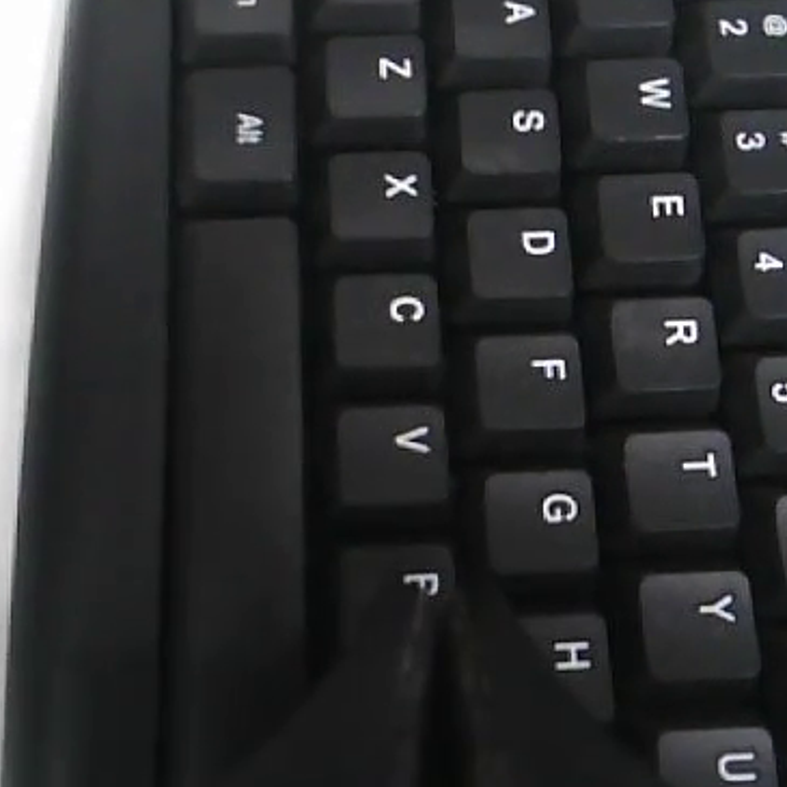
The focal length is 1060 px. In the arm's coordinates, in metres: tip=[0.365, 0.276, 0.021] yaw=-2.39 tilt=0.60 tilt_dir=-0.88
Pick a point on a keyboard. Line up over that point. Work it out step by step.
Keyboard: at (591, 281)
Going straight down, the gripper lands at: (431, 714)
Error right in the picture: about 0.022 m
Error up in the picture: about 0.060 m
Picture right, in the arm's axes = (cos(yaw), sin(yaw)) = (cos(-2.39), sin(-2.39)) = (-0.731, -0.683)
Picture up, in the arm's axes = (-sin(yaw), cos(yaw)) = (0.683, -0.731)
Move = error right * picture right + error up * picture up = 0.022 * (-0.731, -0.683) + 0.060 * (0.683, -0.731) = (0.025, -0.059) m
New position = tip + move = (0.365, 0.276) + (0.025, -0.059) = (0.390, 0.217) m
Distance to move = sqrt(0.025^2 + (-0.059)^2) = 0.064 m
Lined up already (within 0.02 m)? 0.064 >= 0.02, so no
